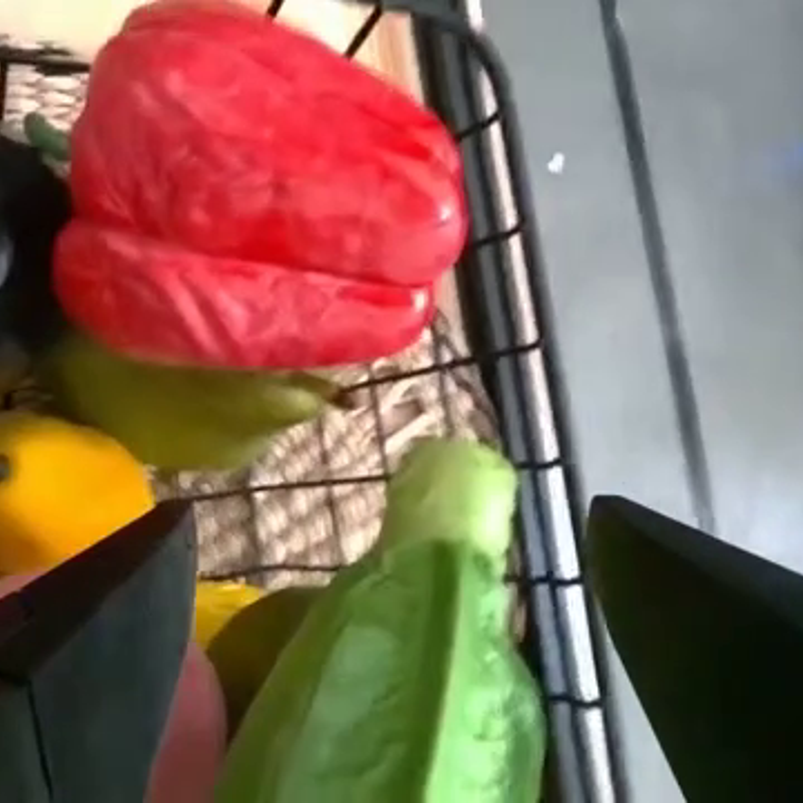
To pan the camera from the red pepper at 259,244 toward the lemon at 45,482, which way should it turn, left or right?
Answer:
left
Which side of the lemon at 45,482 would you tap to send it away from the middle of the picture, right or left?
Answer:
right
